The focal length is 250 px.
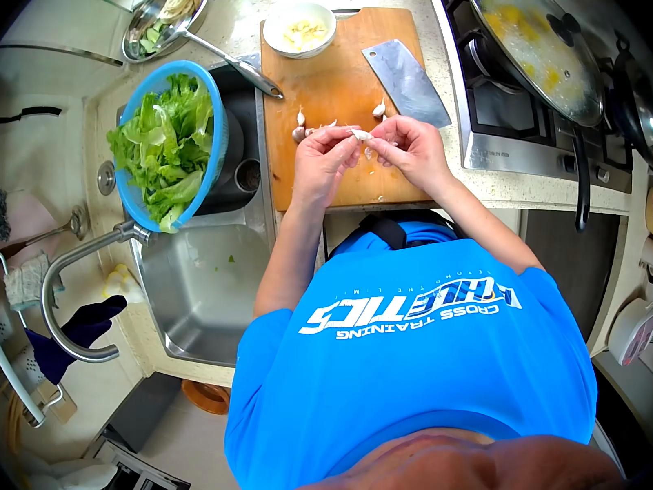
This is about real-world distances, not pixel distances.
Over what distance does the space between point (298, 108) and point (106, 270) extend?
613mm

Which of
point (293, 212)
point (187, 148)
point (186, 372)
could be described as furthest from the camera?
point (186, 372)

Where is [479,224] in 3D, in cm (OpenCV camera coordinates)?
(19.6, -2.8, 27.7)

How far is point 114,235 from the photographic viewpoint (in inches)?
14.43

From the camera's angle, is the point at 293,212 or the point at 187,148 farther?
the point at 187,148

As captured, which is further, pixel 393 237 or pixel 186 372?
pixel 186 372

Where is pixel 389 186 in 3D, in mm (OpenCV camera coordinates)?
(100, -93, 386)

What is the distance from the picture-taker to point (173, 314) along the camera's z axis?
23.39 inches

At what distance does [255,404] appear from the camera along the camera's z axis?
0.620 ft

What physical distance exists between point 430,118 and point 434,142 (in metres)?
0.132

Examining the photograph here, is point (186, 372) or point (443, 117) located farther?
point (186, 372)

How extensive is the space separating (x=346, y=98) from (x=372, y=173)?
129mm

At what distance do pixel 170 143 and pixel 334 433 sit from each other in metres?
0.421

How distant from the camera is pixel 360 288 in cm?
25.2

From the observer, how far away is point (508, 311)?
7.04 inches

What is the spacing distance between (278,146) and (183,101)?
181 millimetres

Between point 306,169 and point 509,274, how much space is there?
27.0 centimetres

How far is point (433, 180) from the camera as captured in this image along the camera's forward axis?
0.271 metres

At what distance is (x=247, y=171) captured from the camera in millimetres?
554

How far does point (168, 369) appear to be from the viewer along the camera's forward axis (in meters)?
0.577

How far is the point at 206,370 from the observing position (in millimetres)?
569

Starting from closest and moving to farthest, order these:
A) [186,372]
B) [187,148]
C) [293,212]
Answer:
[293,212], [187,148], [186,372]

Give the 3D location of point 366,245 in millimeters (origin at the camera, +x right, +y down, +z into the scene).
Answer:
(59, 1, 367)
